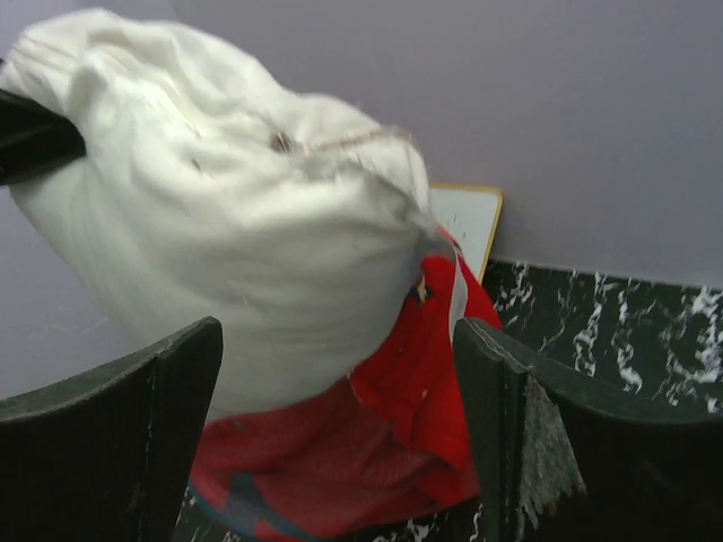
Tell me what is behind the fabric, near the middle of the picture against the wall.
It's a flat, whitish panel with a tan or yellowish edge, partly hidden by the fabric.
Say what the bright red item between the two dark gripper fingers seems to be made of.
It seems to be made of soft fabric.
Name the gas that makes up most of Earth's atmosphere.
Nitrogen
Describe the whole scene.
A large, bunched white cloth fills the upper left, with red fabric hanging below it between two dark gripper fingers. Behind them are a plain greyish wall, a pale panel with a tan edge, and a black surface with white marble-like veins.
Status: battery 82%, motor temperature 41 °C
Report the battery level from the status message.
The battery level is 82%.
How far from the camera would you say the spot at pixel (x=679, y=234) is in cm?
59.4 centimetres
Check the photo: how much farther is the point located at (x=215, y=226) than the spot at pixel (x=130, y=386) in cm?
9.5 centimetres
